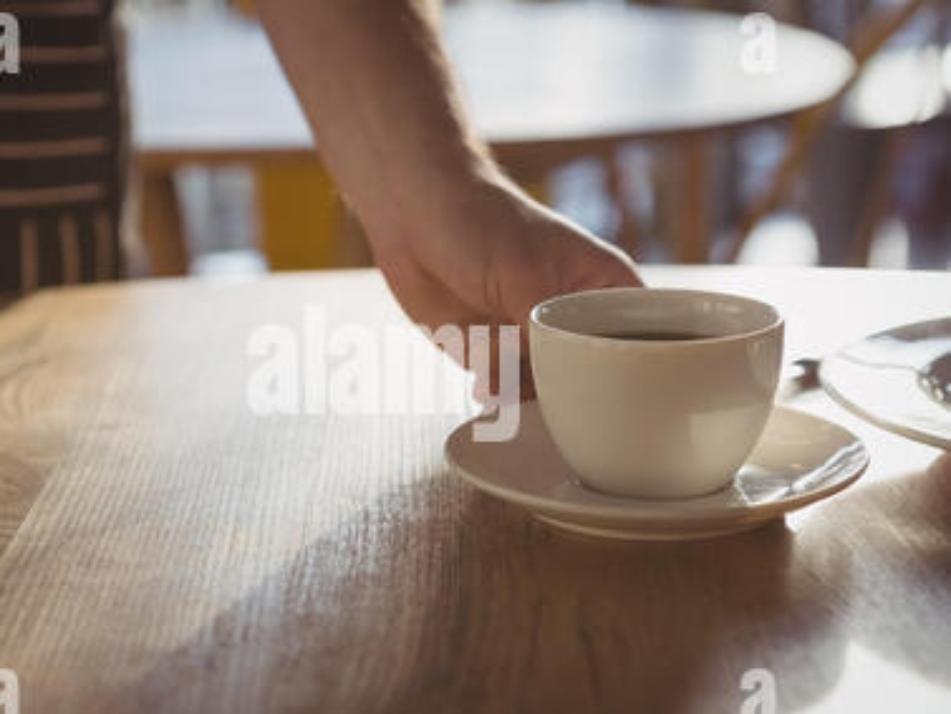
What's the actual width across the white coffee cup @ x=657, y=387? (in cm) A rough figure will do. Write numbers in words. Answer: nine centimetres
